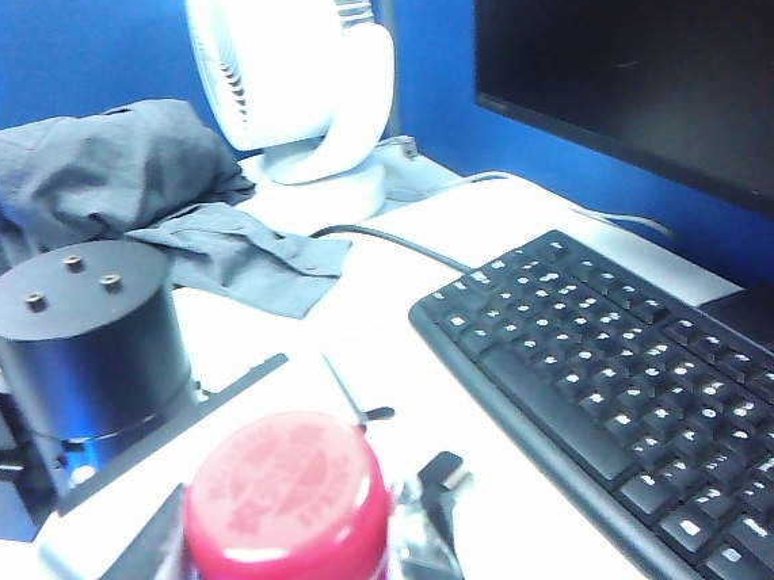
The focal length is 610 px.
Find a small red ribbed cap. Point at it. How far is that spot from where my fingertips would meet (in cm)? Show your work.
Where the fingertips would meet: pixel (290, 492), depth: about 9.6 cm
Small red ribbed cap: pixel (288, 502), depth: about 8.5 cm
Forward = object depth - fingertip depth = 8.5 - 9.6 = -1.1 cm
Right of the fingertips: about 0.1 cm
Down from the fingertips: about -0.3 cm
Total distance = sqrt(forward^2 + right^2 + down^2) = sqrt((-1.1)^2 + 0.1^2 + (-0.3)^2) = 1.1 cm
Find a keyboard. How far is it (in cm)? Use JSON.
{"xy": [636, 400], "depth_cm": 35.7}
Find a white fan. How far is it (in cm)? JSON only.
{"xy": [293, 52], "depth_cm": 55.9}
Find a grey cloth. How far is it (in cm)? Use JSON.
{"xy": [140, 170], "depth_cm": 55.5}
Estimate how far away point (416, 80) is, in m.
0.816
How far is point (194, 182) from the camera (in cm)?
60.4
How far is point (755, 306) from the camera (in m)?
0.429
